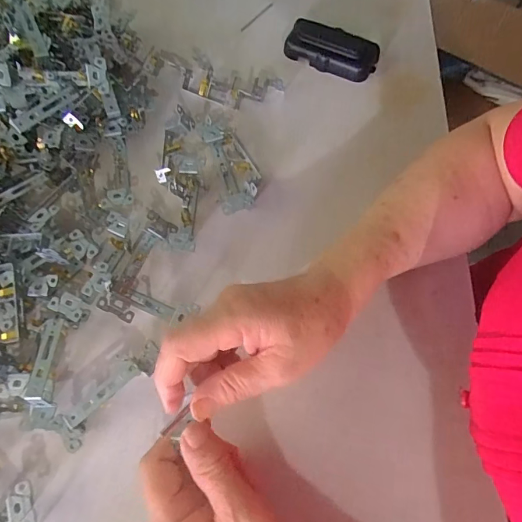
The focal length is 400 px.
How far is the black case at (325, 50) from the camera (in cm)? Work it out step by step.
Edge pixels: (286, 36), (377, 64)
Real size ≈ 11.2 cm
Apparent size = √((377 − 286)² + (64 − 36)²) = 95 px
Depth = focal length × real size / apparent size = 400 × 11.2 / 95 = 47.2 cm
